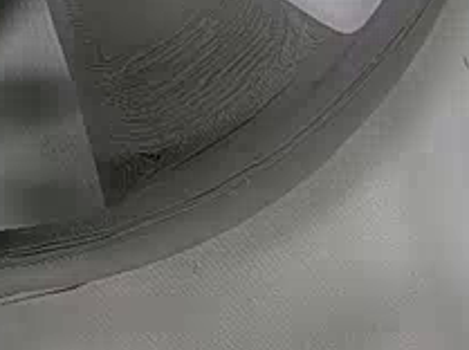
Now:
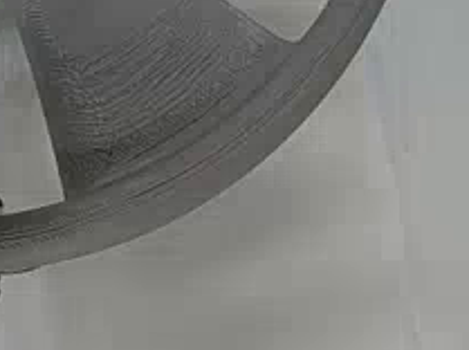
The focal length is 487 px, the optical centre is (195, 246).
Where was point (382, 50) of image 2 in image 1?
out of view
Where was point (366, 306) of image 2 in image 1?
out of view
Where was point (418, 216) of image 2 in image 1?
out of view
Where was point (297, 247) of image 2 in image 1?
out of view
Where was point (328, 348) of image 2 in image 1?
out of view
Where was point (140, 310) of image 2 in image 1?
out of view
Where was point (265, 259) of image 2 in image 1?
out of view
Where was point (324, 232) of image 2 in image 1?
out of view
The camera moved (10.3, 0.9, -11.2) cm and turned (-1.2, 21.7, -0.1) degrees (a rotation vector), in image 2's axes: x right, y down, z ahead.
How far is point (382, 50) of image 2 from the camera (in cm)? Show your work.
In image 1: out of view, so can't triangulate
Depth by eye ≈ 40.6 cm
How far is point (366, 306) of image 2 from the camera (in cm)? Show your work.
In image 1: out of view, so can't triangulate
Depth by eye ≈ 38.1 cm
